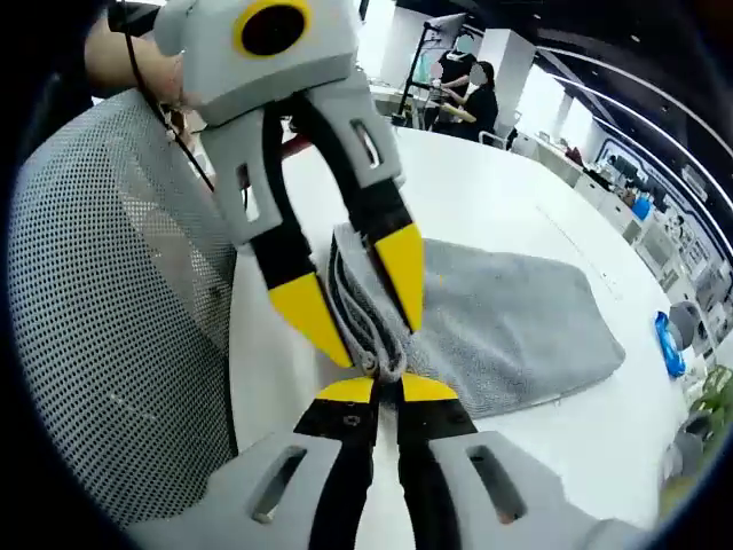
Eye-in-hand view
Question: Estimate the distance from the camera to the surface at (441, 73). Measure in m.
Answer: 1.433 m

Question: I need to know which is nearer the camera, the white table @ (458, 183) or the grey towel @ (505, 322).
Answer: the grey towel

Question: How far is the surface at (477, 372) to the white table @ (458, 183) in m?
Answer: 0.364 m

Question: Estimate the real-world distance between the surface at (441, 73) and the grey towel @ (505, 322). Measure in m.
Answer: 2.049 m

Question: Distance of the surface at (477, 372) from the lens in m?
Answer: 0.167 m

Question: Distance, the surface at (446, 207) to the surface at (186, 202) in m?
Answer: 0.334 m

